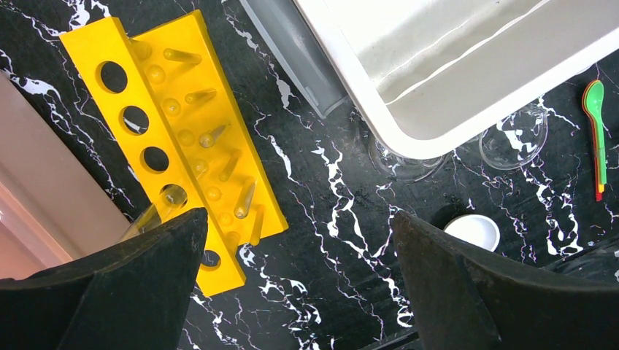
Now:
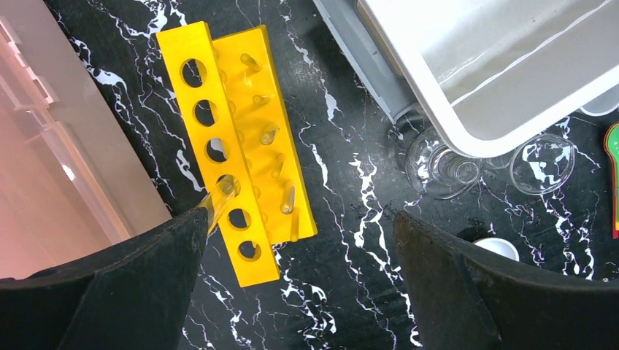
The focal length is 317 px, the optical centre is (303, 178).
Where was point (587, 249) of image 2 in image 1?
[570, 215]
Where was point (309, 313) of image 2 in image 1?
[292, 306]
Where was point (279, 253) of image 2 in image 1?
[252, 251]
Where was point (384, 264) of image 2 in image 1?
[362, 251]
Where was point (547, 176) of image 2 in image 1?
[524, 144]
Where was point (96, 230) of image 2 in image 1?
[31, 261]
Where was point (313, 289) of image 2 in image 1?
[292, 283]
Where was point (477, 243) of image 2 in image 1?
[454, 222]
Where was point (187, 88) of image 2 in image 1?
[108, 95]
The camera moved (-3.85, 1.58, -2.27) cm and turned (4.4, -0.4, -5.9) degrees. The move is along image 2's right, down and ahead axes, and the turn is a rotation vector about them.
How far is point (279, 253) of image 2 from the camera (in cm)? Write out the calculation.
Same point in image 1: (252, 251)
Lens distortion: small
Without the rotation = (252, 251) rotated by (-4.4, 0.4, 5.9) degrees = (245, 271)
Shift in x = 245 - 279 = -34 px
Pixels from centre = 245 - 303 = -58 px
Depth = (focal length * move right - pixels from centre * move ahead) / shift = (317 * (-3.85) - (-58) * (-2.27)) / (-34) = (-1220.45 - 131.66) / (-34) = -1352.11 / (-34) = 39.8 cm
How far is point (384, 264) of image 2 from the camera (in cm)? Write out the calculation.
Same point in image 1: (362, 251)
Lens distortion: small
Without the rotation = (362, 251) rotated by (-4.4, 0.4, 5.9) degrees = (356, 283)
Shift in x = 356 - 384 = -28 px
Pixels from centre = 356 - 303 = 53 px
Depth = (focal length * move right - pixels from centre * move ahead) / shift = (317 * (-3.85) - 53 * (-2.27)) / (-28) = (-1220.45 - (-120.31)) / (-28) = -1100.14 / (-28) = 39.3 cm
